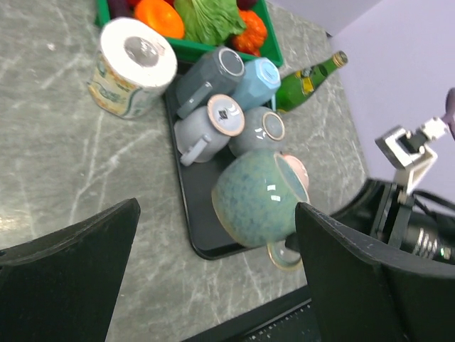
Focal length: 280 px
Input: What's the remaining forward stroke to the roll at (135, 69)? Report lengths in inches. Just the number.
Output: 9.3
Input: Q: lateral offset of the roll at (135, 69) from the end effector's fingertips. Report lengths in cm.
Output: left 11.1
